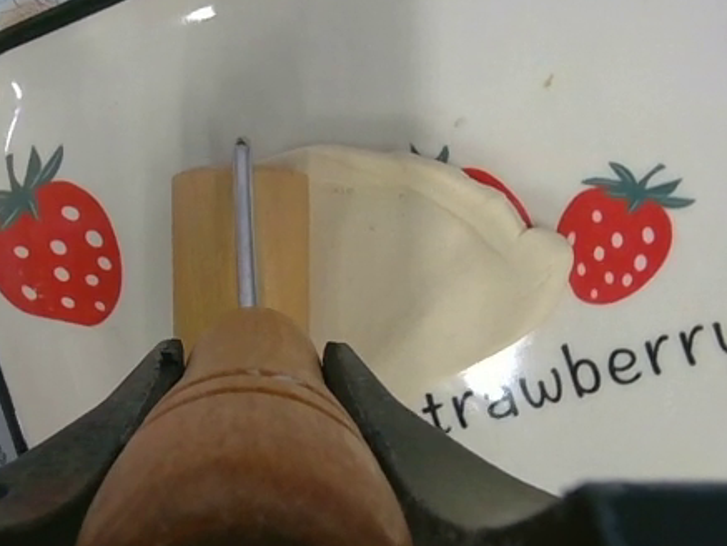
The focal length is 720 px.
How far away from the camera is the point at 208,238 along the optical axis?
0.689 ft

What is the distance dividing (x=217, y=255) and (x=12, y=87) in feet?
0.335

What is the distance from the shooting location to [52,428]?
0.244m

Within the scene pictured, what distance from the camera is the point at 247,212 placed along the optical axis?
205 mm

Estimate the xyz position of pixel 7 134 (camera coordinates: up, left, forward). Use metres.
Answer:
(0.049, 0.125, 0.237)

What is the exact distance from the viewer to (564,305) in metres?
0.233

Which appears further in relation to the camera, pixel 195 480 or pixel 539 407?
pixel 539 407

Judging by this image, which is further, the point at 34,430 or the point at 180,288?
the point at 34,430

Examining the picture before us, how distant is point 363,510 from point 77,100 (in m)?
0.207

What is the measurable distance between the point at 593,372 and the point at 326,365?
0.127 metres

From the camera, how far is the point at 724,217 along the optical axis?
0.225 metres

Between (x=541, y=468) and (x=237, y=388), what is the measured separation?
0.170m

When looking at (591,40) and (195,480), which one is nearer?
(195,480)

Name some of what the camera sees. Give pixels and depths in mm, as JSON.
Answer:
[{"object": "rolling pin", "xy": [245, 531], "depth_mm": 69}, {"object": "dumpling wrapper", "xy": [418, 267], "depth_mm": 230}]

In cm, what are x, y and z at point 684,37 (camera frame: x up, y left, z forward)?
(6.9, -9.2, 22.4)

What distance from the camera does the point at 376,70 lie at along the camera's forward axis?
227 mm

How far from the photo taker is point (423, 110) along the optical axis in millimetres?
227

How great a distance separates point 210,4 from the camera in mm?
231
